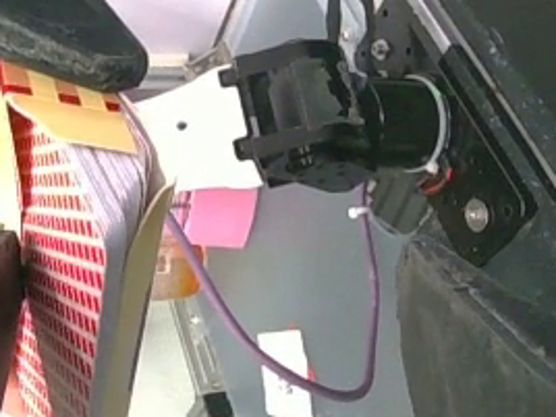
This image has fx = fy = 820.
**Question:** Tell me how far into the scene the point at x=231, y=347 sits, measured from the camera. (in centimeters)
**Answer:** 88.4 cm

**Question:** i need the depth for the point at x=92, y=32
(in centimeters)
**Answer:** 14.3 cm

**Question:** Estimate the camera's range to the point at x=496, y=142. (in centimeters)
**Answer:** 50.9 cm

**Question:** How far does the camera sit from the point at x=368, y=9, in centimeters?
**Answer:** 59.0 cm

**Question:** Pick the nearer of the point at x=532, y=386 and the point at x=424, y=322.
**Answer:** the point at x=532, y=386

